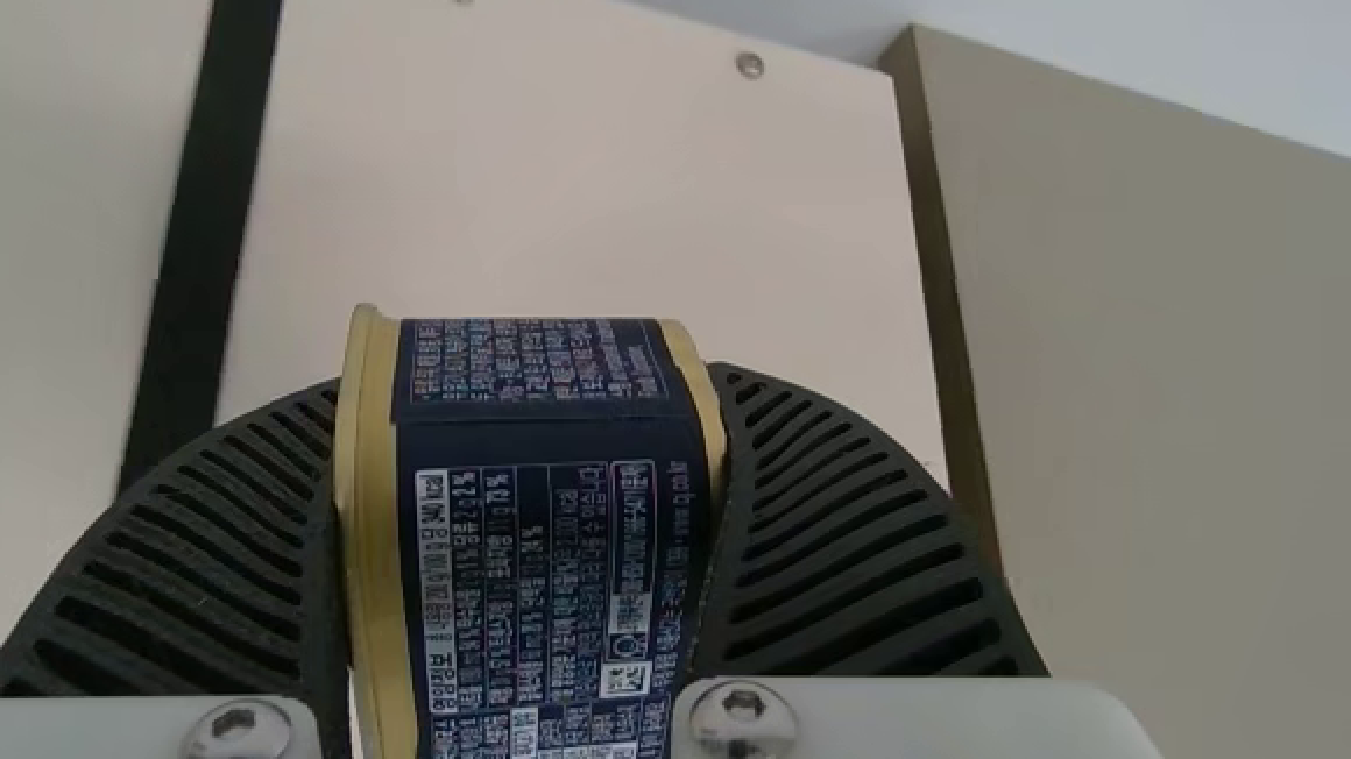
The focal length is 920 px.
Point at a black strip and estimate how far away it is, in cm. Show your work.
Position in the image: (178, 373)
Opposite edges: (176, 191), (247, 204)
Apparent span = √((247 − 176)² + (204 − 191)²) = 72 px
Actual span ≈ 2.3 cm
Depth = focal length × actual span ÷ apparent span = 920 × 2.3 ÷ 72 = 29.4 cm
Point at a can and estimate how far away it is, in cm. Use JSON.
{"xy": [529, 466], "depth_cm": 10.1}
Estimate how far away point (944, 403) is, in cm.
41.1
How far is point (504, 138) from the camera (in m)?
0.36
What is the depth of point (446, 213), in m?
0.34
